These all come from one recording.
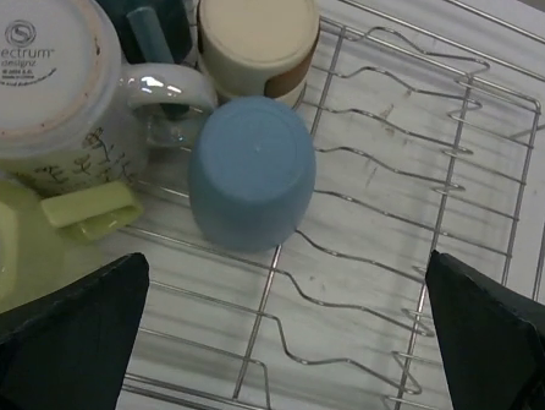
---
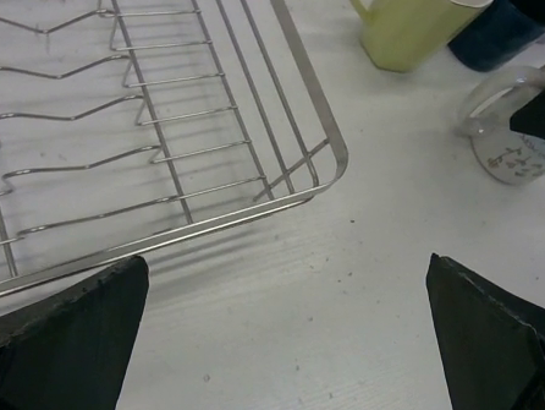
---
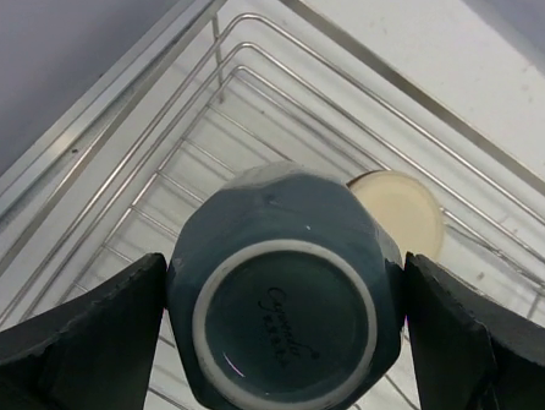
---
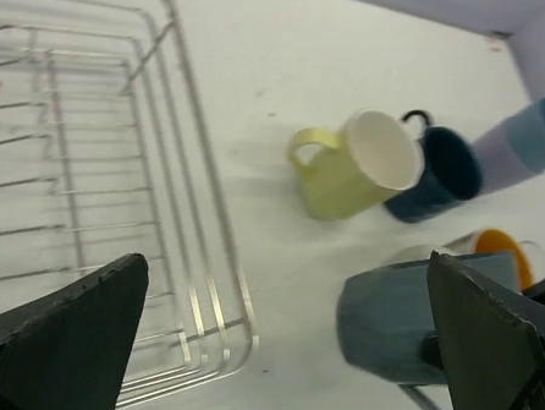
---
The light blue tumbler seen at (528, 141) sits 20.0 inches from the camera.
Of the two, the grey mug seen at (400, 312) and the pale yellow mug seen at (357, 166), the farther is the pale yellow mug.
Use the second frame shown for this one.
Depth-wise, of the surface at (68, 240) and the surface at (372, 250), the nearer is the surface at (68, 240).
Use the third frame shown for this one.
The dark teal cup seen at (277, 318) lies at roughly 4.7 inches from the camera.
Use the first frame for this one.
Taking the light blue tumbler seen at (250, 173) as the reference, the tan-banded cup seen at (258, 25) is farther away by 1.5 inches.
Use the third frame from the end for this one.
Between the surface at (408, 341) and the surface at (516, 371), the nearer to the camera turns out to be the surface at (516, 371).
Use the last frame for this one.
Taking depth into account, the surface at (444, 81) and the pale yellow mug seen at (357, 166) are 15.5 inches apart.
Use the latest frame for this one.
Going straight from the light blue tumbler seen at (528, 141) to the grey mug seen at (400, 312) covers 13.4 inches.
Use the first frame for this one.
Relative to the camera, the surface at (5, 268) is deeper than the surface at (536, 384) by 4.5 inches.
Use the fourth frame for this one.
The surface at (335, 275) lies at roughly 18.9 inches from the camera.
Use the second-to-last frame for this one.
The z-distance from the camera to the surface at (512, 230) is 15.9 inches.
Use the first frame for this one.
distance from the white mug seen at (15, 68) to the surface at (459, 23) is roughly 13.7 inches
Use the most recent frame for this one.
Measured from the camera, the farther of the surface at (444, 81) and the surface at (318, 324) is the surface at (444, 81).
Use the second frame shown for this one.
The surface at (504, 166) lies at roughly 17.1 inches from the camera.
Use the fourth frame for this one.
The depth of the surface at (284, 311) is 17.3 inches.
